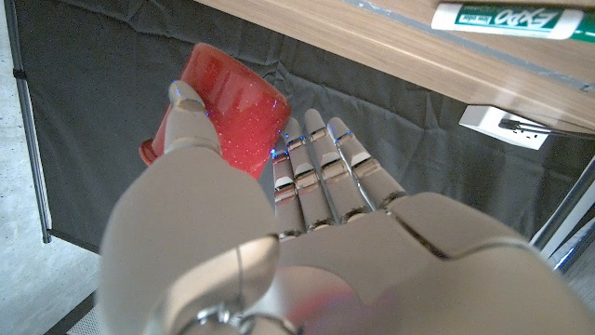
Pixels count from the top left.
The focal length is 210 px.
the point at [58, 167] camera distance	71.7 cm.
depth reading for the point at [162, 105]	59.2 cm.
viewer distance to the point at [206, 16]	50.9 cm.
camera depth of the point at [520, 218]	54.2 cm.
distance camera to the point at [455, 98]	49.3 cm.
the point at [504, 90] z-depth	34.1 cm.
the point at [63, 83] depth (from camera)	62.2 cm.
